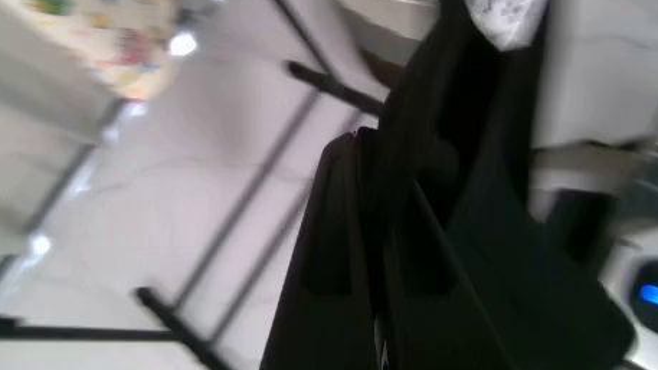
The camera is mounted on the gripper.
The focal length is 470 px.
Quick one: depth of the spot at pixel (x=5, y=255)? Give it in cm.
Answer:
around 140.4 cm
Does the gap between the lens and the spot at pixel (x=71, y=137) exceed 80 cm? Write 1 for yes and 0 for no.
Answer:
1
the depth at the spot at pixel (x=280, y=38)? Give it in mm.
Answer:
around 1348 mm
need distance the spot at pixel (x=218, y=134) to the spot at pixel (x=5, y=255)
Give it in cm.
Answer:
around 77.2 cm
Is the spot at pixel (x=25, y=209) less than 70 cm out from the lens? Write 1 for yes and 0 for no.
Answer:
0
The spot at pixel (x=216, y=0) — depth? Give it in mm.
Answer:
around 1479 mm
